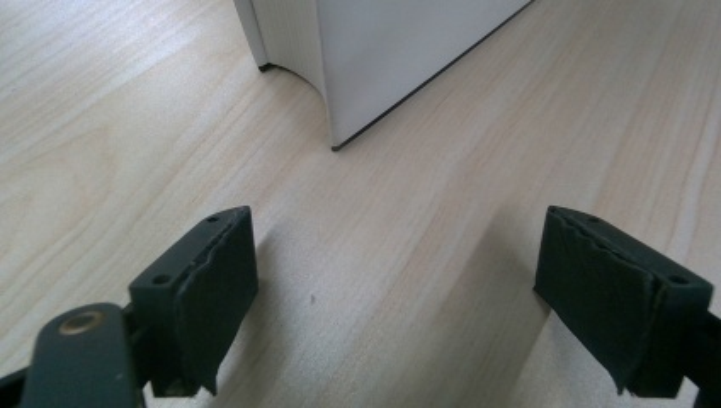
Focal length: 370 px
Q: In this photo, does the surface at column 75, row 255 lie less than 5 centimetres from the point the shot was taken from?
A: no
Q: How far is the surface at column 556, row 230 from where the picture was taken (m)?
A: Around 0.08 metres.
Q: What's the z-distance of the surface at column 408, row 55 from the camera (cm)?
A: About 12 centimetres.
